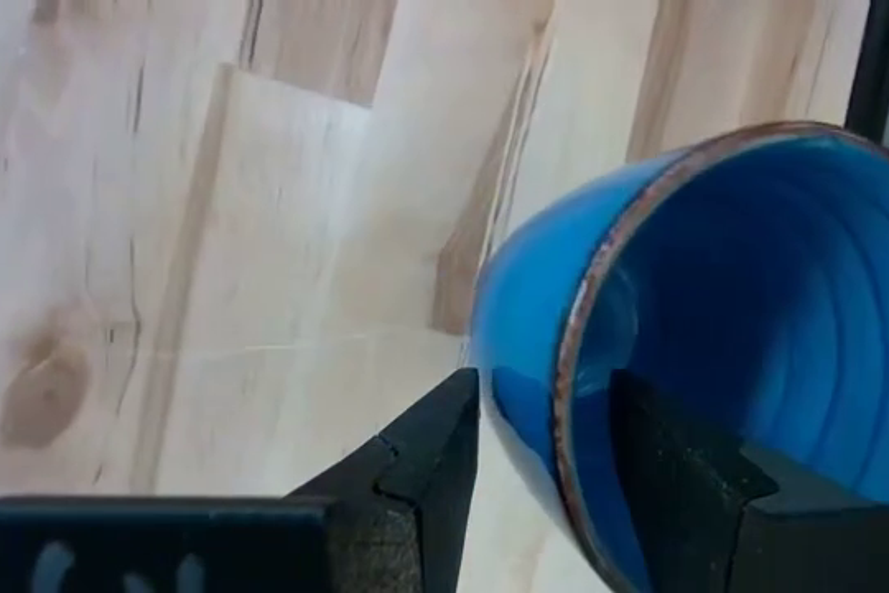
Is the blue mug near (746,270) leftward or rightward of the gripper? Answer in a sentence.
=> I'm going with right.
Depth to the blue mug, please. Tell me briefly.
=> Maybe 12.7 centimetres.
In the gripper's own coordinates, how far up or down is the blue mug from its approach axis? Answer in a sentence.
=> I'd say 1.9 centimetres up.
